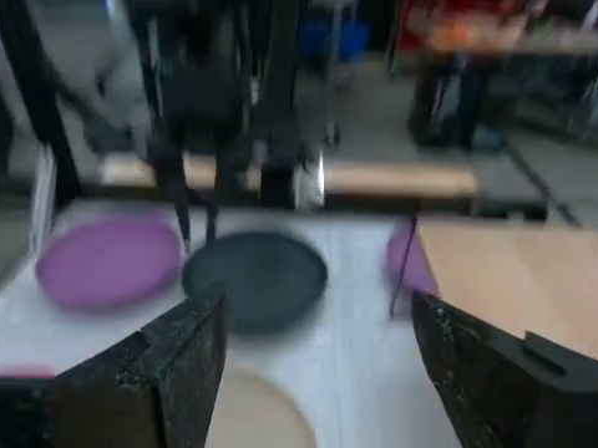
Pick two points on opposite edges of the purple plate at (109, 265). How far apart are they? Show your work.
Actual size ≈ 18.4 cm
Edges: (39, 280), (179, 247)
Apparent size = sqrt((179 - 39)^2 + (280 - 247)^2) = 144 px
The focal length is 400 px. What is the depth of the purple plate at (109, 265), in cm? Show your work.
Distance = focal length * actual size / apparent size = 400 * 18.4 / 144 = 51.1 cm
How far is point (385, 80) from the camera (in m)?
3.876
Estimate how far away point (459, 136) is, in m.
2.740
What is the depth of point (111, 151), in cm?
32.7
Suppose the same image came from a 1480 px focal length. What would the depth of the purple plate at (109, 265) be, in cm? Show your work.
Distance = focal length * actual size / apparent size = 1480 * 18.4 / 144 = 189.1 cm
